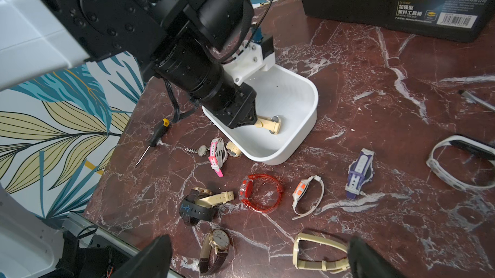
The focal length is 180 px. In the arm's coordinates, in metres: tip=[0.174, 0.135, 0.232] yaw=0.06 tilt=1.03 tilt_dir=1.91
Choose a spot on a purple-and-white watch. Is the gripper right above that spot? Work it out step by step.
Purple-and-white watch: pixel (360, 168)
Going straight down, the gripper lands at: (319, 248)
Gap right in the image ≈ 0.077 m
Gap up in the image ≈ 0.091 m
Image right, in the arm's axes = (cos(yaw), sin(yaw)) = (cos(0.06), sin(0.06)) = (0.998, 0.060)
Image up, in the arm's axes = (-sin(yaw), cos(yaw)) = (-0.060, 0.998)
Move = gap right × image right + gap up × image up = 0.077 × (0.998, 0.060) + 0.091 × (-0.060, 0.998) = (0.071, 0.095) m
Target = tip + move = (0.174, 0.135) + (0.071, 0.095) = (0.245, 0.230) m
Length of the move = √(0.071² + 0.095²) = 0.119 m
Lined up (within 0.02 m)? 0.119 ≥ 0.02, so no
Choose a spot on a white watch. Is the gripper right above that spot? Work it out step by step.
White watch: pixel (458, 141)
Going straight down, the gripper lands at: (319, 248)
Gap right in the image ≈ 0.197 m
Gap up in the image ≈ 0.114 m
Image right, in the arm's axes = (cos(yaw), sin(yaw)) = (cos(0.06), sin(0.06)) = (0.998, 0.060)
Image up, in the arm's axes = (-sin(yaw), cos(yaw)) = (-0.060, 0.998)
Move = gap right × image right + gap up × image up = 0.197 × (0.998, 0.060) + 0.114 × (-0.060, 0.998) = (0.190, 0.126) m
Target = tip + move = (0.174, 0.135) + (0.190, 0.126) = (0.364, 0.261) m
Length of the move = √(0.190² + 0.126²) = 0.228 m
Lined up (within 0.02 m)? 0.228 ≥ 0.02, so no
